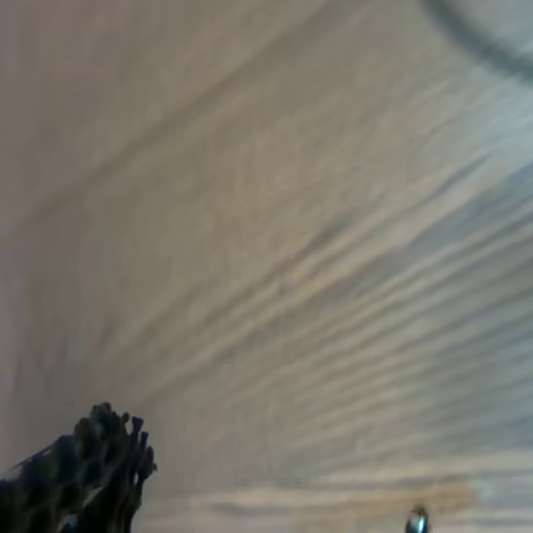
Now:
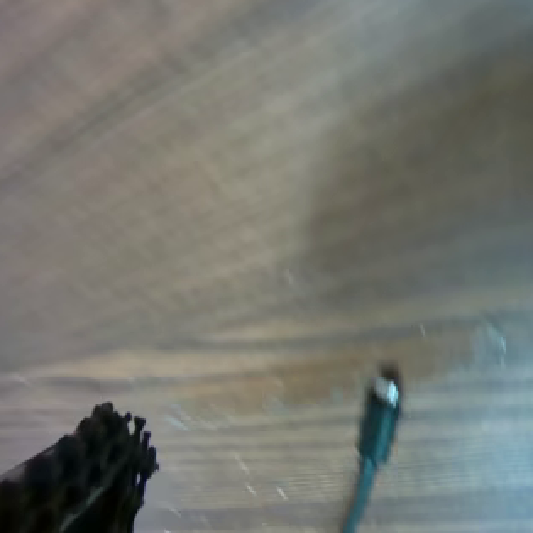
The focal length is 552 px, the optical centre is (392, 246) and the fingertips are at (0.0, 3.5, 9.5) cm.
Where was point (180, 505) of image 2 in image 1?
out of view
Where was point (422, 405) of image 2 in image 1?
out of view
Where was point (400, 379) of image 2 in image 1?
[427, 515]
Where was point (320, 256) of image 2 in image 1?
[379, 428]
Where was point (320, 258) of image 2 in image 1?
[379, 429]
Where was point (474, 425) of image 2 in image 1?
out of view
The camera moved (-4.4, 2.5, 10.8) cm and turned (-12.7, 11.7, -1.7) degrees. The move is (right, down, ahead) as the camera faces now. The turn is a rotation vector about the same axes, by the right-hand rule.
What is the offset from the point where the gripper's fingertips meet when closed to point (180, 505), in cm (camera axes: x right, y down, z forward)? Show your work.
In image 1: out of view, so can't triangulate
Depth by eye ≈ 22.0 cm
Right of the camera ≈ -8.6 cm
Down from the camera ≈ 10.4 cm
Offset = (right, down, depth) - fingertips = (-8.6, 10.4, 22.0) - (0.0, 3.5, 9.5) = (-8.6, 6.9, 12.5) cm
Is that point where the fingertips would close? no
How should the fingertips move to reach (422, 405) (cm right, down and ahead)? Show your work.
In image 1: out of view, so can't triangulate
Depth by eye ≈ 17.6 cm
Right of the camera = (x - centre x) * depth / focal length = (422 - 392) * 17.6 / 552 = 1.0 cm
Down from the camera = (y - centre y) * depth / focal length = (405 - 246) * 17.6 / 552 = 5.1 cm
Offset = (right, down, depth) - fingertips = (1.0, 5.1, 17.6) - (0.0, 3.5, 9.5) = (1.0, 1.6, 8.1) cm
Is that point where the fingertips would close? no
